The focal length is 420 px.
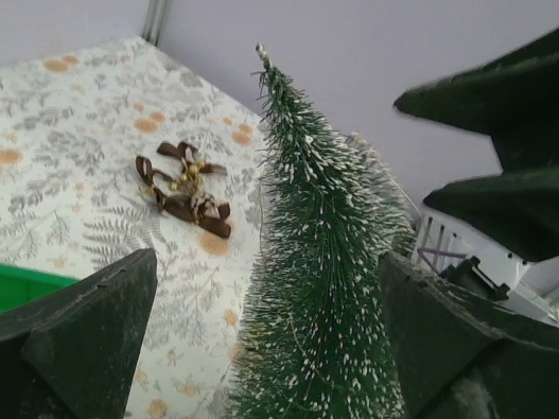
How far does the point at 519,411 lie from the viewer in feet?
0.21

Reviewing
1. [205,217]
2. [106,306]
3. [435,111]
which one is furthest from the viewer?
[205,217]

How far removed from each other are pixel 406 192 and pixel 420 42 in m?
0.30

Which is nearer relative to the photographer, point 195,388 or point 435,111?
point 435,111

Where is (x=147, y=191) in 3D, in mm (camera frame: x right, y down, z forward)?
(-195, -27, 607)

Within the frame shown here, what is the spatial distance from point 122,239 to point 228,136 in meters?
0.33

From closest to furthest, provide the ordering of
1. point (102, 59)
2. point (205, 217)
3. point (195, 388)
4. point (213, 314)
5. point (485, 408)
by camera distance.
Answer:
point (485, 408) < point (195, 388) < point (213, 314) < point (205, 217) < point (102, 59)

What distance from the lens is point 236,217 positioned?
25.38 inches

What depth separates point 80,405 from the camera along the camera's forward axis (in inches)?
3.56

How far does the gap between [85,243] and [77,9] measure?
482mm

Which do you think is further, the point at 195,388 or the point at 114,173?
the point at 114,173

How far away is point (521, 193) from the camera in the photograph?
0.17m

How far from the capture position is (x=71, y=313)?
87 mm

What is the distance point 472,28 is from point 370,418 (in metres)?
0.69

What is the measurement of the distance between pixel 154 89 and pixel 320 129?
720mm

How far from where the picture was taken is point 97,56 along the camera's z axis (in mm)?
798

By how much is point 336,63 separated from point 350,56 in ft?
0.10

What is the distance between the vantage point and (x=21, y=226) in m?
0.48

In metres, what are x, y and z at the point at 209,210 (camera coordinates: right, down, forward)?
(-0.101, 0.001, 0.595)

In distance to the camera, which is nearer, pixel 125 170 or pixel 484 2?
pixel 125 170

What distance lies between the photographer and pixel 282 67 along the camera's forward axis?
33.68 inches

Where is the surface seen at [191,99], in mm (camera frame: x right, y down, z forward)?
(-178, -224, 831)

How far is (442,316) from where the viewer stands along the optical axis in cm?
9.2
